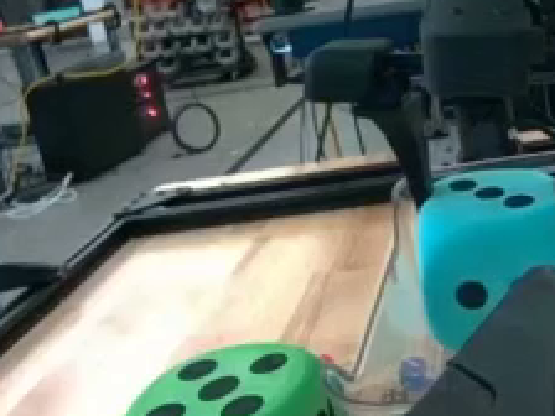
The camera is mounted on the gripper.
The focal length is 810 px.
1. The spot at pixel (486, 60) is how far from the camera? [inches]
13.5
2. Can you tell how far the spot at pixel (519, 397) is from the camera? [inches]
2.6
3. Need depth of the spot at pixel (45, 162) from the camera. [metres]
4.820
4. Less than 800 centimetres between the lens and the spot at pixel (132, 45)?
Yes.
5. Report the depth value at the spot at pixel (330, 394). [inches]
14.5
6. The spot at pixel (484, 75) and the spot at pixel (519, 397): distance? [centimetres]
30.0
